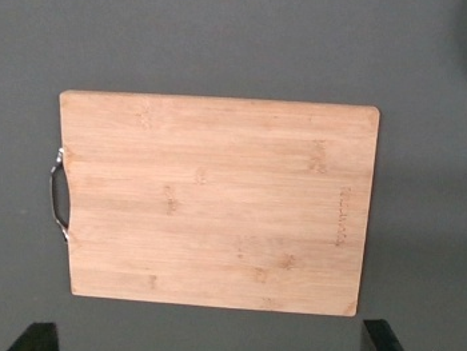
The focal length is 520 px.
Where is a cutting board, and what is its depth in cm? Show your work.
Pixel: (211, 200)
Opposite edges: (68, 193), (367, 211)
Apparent size = √((367 - 68)² + (211 - 193)²) = 300 px
Physical size ≈ 32.8 cm
Depth = focal length · physical size / apparent size = 520 · 32.8 / 300 = 56.9 cm
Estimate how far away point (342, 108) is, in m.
0.53
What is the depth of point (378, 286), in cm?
58.9
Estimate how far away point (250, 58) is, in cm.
53.0
